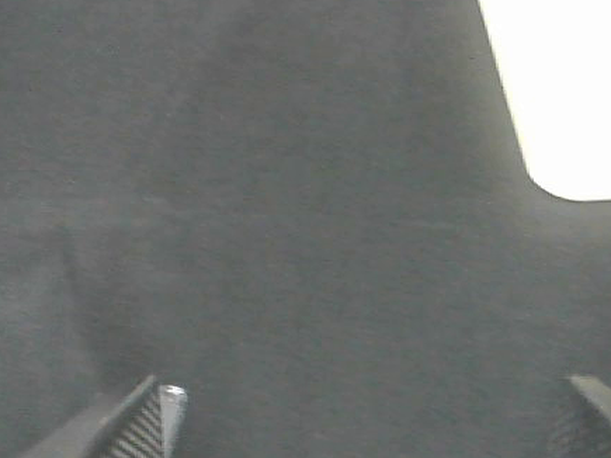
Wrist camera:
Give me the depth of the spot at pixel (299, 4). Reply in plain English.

The z-distance from the camera to the spot at pixel (299, 4) is 64.5 cm.

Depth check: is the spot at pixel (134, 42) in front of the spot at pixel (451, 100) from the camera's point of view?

no

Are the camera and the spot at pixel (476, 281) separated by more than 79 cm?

no

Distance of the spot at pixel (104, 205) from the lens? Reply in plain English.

Relative to the camera, the spot at pixel (104, 205) sits at a depth of 50.0 cm.

